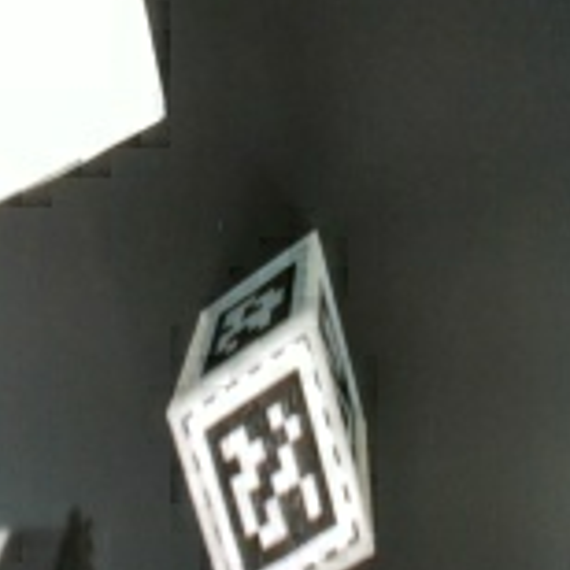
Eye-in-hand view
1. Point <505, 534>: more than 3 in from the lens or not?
Yep.
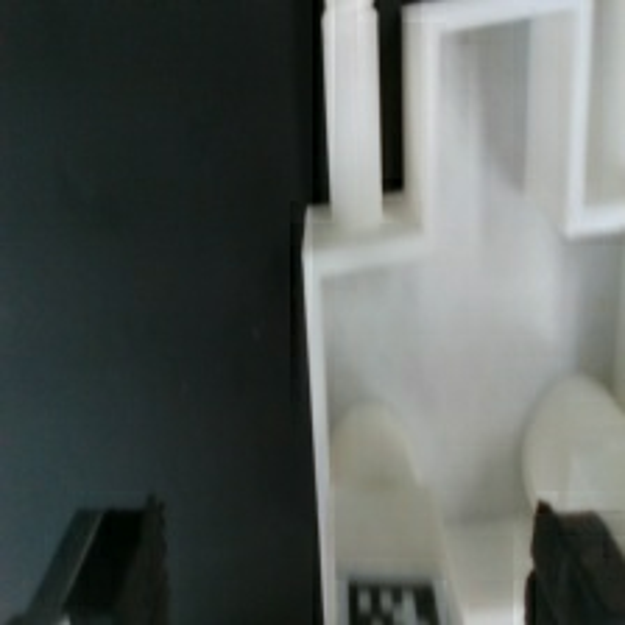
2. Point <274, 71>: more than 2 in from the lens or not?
Yep.
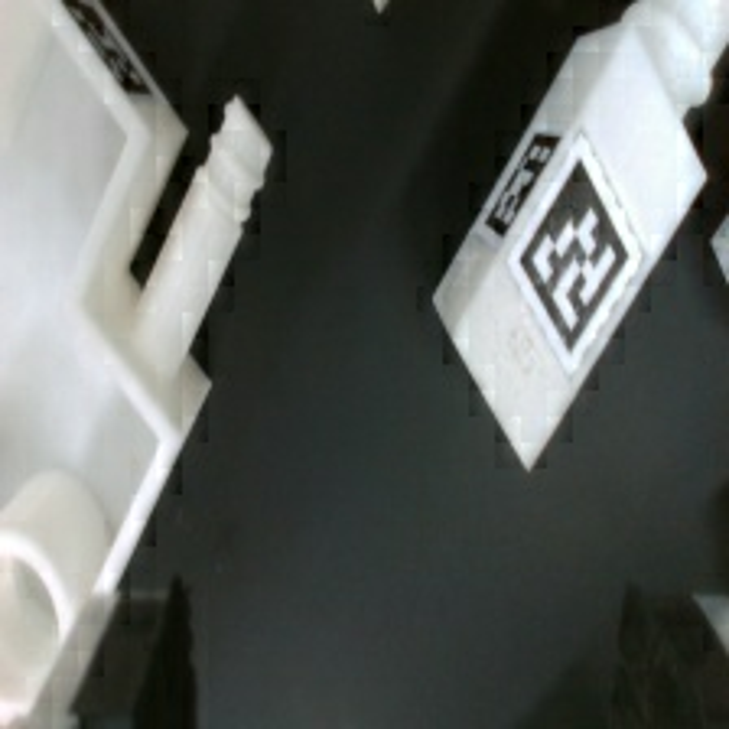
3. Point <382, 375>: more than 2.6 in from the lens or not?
Yep.
